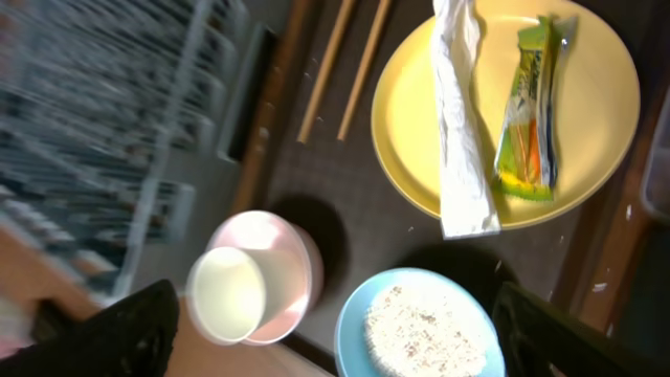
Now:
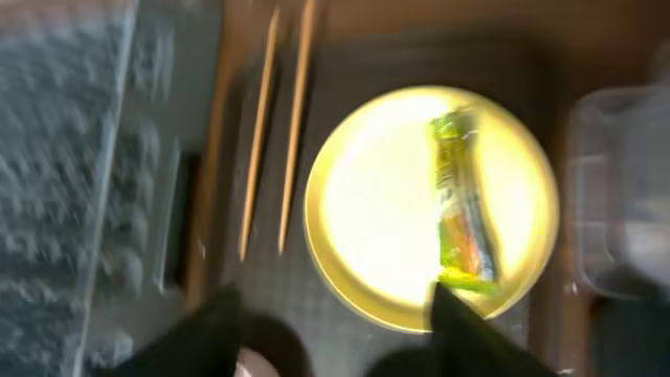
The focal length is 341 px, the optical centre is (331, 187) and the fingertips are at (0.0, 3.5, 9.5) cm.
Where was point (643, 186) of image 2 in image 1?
out of view
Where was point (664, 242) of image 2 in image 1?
out of view
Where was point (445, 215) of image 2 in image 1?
[512, 123]
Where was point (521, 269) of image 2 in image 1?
[579, 183]
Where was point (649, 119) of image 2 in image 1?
out of view
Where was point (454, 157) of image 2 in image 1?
[534, 67]
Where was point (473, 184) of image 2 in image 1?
[549, 95]
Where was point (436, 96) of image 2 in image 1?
[532, 1]
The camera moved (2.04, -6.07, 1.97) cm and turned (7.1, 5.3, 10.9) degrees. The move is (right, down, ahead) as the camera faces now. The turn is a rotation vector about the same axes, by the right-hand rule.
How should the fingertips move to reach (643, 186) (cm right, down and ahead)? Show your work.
Same point in image 1: out of view, so can't triangulate
Depth ≈ 21.7 cm
Right of the camera ≈ 20.1 cm
Down from the camera ≈ 0.0 cm
From the fingertips = (right, down, depth) - fingertips = (20.1, 0.0, 21.7) - (0.0, 3.5, 9.5) = (20.1, -3.5, 12.2) cm
Between the fingers? no
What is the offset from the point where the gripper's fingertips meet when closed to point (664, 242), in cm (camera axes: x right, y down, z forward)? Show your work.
Same point in image 1: out of view, so can't triangulate
Depth ≈ 20.3 cm
Right of the camera ≈ 20.0 cm
Down from the camera ≈ 3.3 cm
From the fingertips = (right, down, depth) - fingertips = (20.0, 3.3, 20.3) - (0.0, 3.5, 9.5) = (20.0, -0.2, 10.8) cm
Between the fingers? no
